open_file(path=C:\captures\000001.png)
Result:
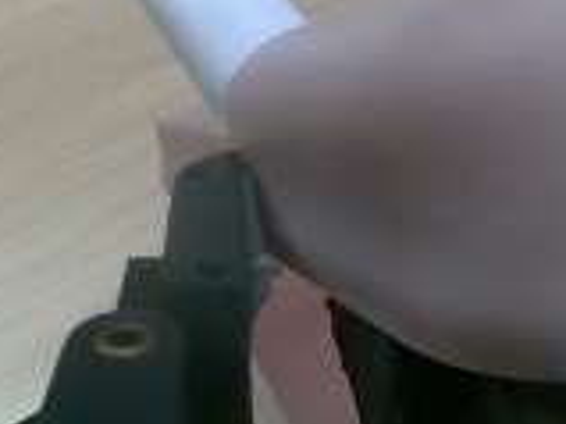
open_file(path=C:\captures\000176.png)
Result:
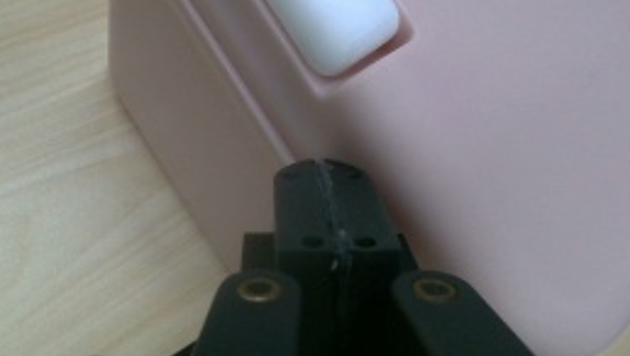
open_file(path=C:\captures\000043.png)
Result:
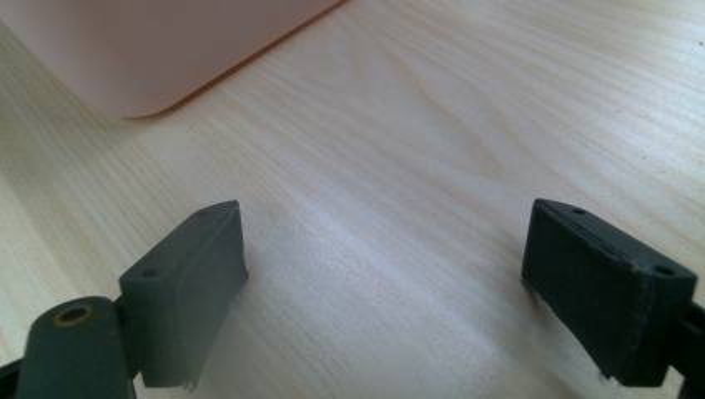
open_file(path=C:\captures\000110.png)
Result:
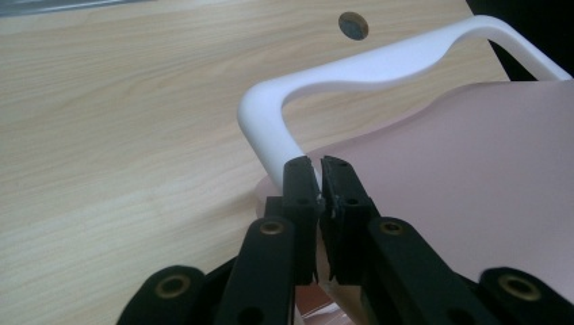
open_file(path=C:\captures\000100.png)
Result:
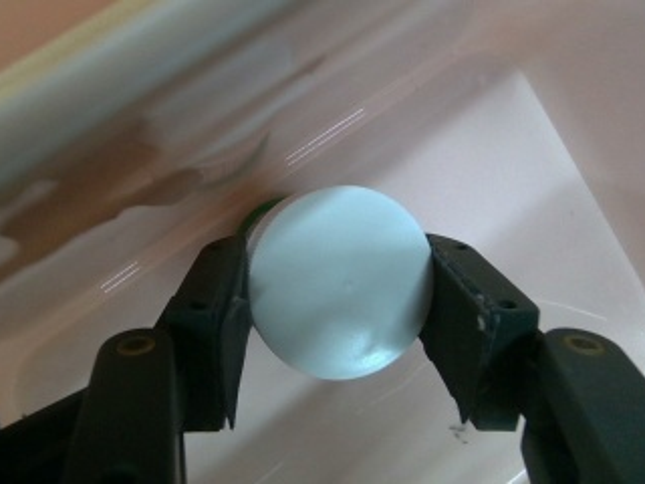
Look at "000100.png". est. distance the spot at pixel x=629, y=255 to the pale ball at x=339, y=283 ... 14.2 centimetres
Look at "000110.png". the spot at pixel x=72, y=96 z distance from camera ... 30.5 centimetres
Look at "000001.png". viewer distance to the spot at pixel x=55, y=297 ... 30.9 centimetres
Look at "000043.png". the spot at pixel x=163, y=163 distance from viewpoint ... 12.3 centimetres
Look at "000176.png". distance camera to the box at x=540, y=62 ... 10.7 centimetres
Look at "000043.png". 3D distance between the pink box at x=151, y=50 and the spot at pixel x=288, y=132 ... 4.9 centimetres
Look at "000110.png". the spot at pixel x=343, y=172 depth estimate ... 9.7 centimetres
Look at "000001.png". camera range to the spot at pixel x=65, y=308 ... 30.8 centimetres
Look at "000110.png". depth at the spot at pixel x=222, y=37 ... 37.0 centimetres
